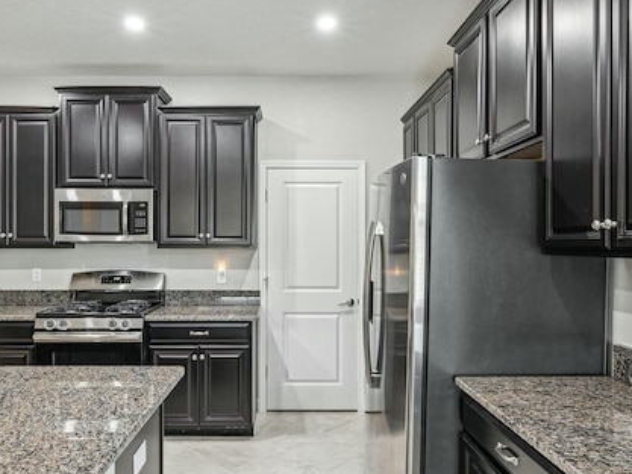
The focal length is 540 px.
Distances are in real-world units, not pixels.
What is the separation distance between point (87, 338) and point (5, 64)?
2.31 m

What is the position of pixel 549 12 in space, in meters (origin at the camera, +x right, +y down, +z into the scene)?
(0.87, -0.83, 1.99)

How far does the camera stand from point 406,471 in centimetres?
216

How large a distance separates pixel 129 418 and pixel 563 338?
5.42 ft

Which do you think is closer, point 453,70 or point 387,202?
point 387,202

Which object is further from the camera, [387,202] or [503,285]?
[387,202]

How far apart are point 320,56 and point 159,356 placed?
2.51 metres

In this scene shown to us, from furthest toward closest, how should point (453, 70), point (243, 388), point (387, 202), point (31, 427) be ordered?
point (243, 388) > point (453, 70) > point (387, 202) > point (31, 427)

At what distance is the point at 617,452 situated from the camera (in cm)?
135

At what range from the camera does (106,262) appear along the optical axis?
4533 mm

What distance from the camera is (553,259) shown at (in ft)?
6.99

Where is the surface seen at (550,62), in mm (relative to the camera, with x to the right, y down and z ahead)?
(865, -640, 1965)

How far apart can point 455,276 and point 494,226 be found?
25 centimetres

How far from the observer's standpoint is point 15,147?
4.24 meters

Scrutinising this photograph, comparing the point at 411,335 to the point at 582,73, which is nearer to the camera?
the point at 582,73

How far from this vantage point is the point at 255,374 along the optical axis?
14.3 feet

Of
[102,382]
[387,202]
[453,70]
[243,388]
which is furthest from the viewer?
[243,388]

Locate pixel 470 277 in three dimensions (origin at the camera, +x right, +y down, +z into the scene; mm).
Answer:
(616, 164, 2116)

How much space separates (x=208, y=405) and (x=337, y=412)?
1.17 meters

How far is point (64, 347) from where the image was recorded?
3.84m

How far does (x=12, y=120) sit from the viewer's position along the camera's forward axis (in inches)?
166

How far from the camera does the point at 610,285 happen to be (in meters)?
2.17

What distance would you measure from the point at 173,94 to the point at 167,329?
199cm
